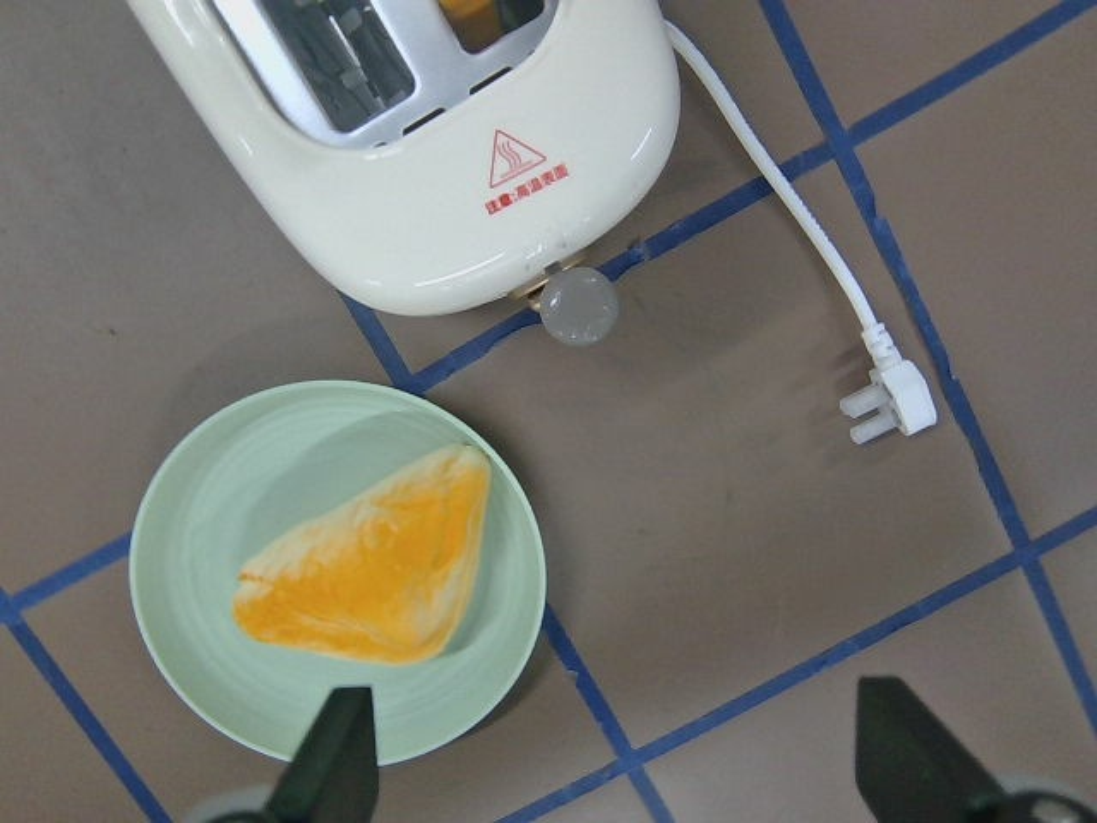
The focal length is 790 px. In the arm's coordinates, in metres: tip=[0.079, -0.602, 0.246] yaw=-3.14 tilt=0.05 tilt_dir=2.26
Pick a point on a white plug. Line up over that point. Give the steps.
White plug: at (900, 398)
Going straight down, the gripper lands at: (560, 462)
Error right in the picture: about 0.162 m
Error up in the picture: about 0.033 m
Picture right, in the arm's axes = (cos(yaw), sin(yaw)) = (cos(-3.14), sin(-3.14)) = (-1.000, -0.002)
Picture up, in the arm's axes = (-sin(yaw), cos(yaw)) = (0.002, -1.000)
Move = error right * picture right + error up * picture up = 0.162 * (-1.000, -0.002) + 0.033 * (0.002, -1.000) = (-0.162, -0.033) m
Goal = tip + move = (0.079, -0.602) + (-0.162, -0.033) = (-0.083, -0.635) m
Length of the move = sqrt((-0.162)^2 + (-0.033)^2) = 0.165 m
Already lined up (within 0.02 m)? 0.165 >= 0.02, so no
